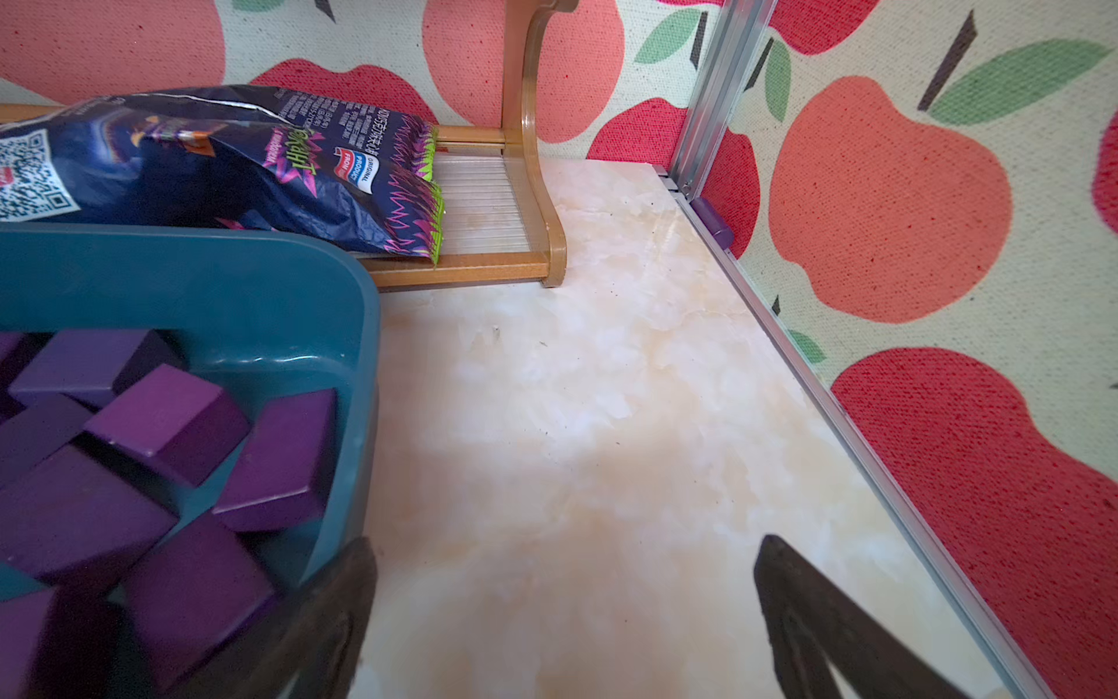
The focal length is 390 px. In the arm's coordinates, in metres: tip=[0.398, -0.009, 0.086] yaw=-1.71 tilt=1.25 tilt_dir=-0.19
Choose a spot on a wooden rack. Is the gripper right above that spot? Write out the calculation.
Wooden rack: pixel (537, 263)
Spot straight below the gripper: (534, 627)
Gap right in the image ≈ -0.012 m
Gap up in the image ≈ 0.171 m
Image right, in the arm's axes = (cos(yaw), sin(yaw)) = (cos(-1.71), sin(-1.71)) = (-0.139, -0.990)
Image up, in the arm's axes = (-sin(yaw), cos(yaw)) = (0.990, -0.139)
Move = gap right × image right + gap up × image up = -0.012 × (-0.139, -0.990) + 0.171 × (0.990, -0.139) = (0.171, -0.012) m
Goal = tip + move = (0.398, -0.009) + (0.171, -0.012) = (0.569, -0.021) m
Length of the move = √(0.171² + (-0.012)²) = 0.171 m
Lined up (within 0.02 m)? 0.171 ≥ 0.02, so no
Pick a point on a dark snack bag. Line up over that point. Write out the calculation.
Dark snack bag: pixel (242, 156)
Spot straight below the gripper: (534, 627)
Gap right in the image ≈ -0.147 m
Gap up in the image ≈ 0.141 m
Image right, in the arm's axes = (cos(yaw), sin(yaw)) = (cos(-1.71), sin(-1.71)) = (-0.139, -0.990)
Image up, in the arm's axes = (-sin(yaw), cos(yaw)) = (0.990, -0.139)
Move = gap right × image right + gap up × image up = -0.147 × (-0.139, -0.990) + 0.141 × (0.990, -0.139) = (0.160, 0.126) m
Goal = tip + move = (0.398, -0.009) + (0.160, 0.126) = (0.558, 0.117) m
Length of the move = √(0.160² + 0.126²) = 0.204 m
Already lined up (within 0.02 m)? 0.204 ≥ 0.02, so no
